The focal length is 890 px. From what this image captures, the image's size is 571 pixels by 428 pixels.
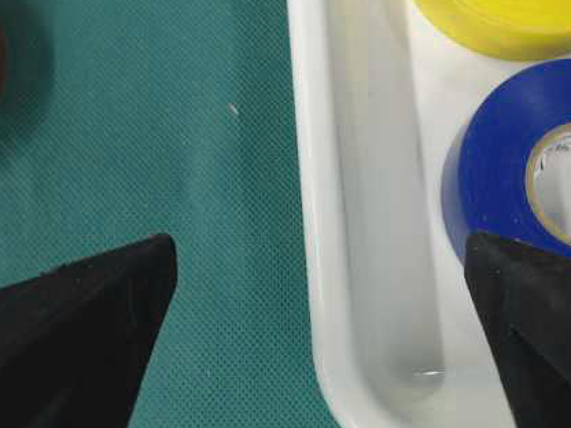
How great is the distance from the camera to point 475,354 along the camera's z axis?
0.812 feet

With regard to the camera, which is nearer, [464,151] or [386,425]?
[386,425]

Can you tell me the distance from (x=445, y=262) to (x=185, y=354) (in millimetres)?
78

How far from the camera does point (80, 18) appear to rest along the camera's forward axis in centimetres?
26.6

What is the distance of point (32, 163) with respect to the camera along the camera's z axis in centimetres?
25.4

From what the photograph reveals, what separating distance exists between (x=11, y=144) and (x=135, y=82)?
3.9cm

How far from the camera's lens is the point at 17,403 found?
96mm

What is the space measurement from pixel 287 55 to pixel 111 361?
15.5 cm

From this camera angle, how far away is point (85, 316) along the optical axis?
0.12 metres

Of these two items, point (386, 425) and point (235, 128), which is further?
point (235, 128)

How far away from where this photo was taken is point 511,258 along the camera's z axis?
13.1cm

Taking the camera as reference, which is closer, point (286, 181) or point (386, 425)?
point (386, 425)

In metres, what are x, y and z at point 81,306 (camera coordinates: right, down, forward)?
(-0.026, 0.012, 0.114)

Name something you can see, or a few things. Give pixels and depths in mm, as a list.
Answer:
- blue roll [487,173]: 242 mm

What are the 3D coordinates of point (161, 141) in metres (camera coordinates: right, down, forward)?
(-0.036, -0.021, 0.258)

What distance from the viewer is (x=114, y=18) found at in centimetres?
26.7

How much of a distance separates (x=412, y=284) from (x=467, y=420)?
4.6cm

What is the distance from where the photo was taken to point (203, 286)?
0.25 m
